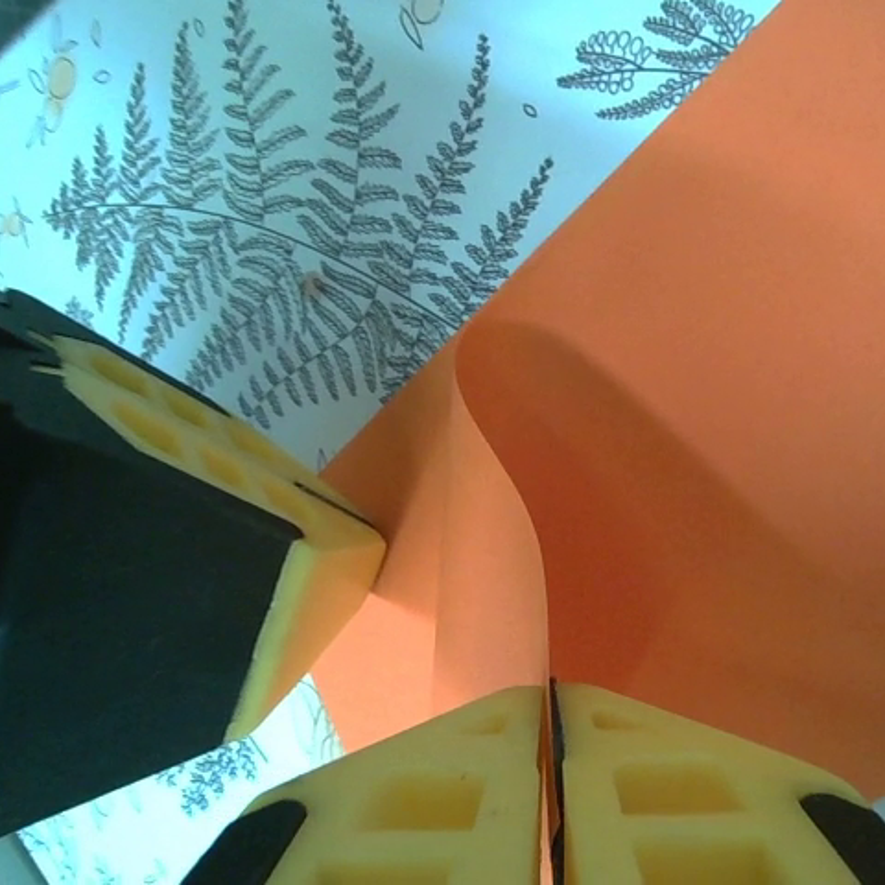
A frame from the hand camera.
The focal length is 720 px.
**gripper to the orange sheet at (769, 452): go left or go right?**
right

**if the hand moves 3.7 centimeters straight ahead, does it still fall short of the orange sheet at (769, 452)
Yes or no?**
no

